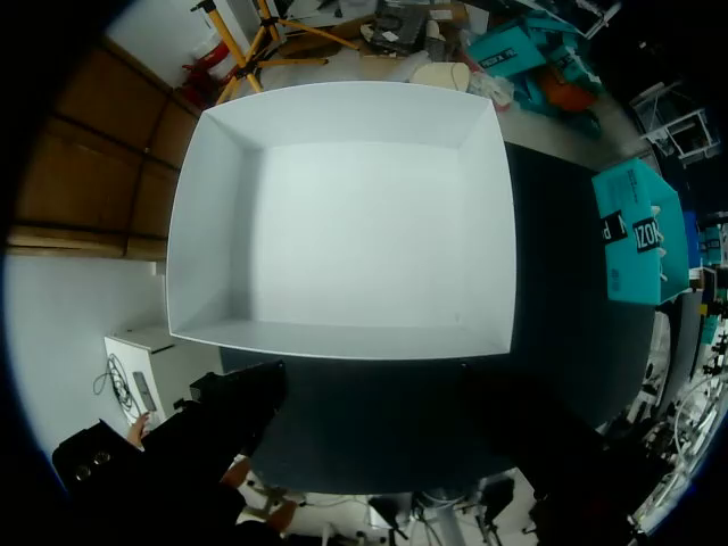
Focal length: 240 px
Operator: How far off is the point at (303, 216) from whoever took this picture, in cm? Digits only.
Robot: 34.0
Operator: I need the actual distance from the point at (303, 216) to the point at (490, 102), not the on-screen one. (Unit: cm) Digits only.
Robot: 30.4
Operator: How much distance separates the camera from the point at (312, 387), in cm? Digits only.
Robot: 34.4
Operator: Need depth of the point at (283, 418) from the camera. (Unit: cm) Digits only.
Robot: 34.5
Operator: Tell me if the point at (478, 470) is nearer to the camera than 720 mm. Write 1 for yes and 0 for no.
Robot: 1
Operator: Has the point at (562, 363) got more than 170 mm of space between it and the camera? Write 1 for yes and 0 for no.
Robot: 1
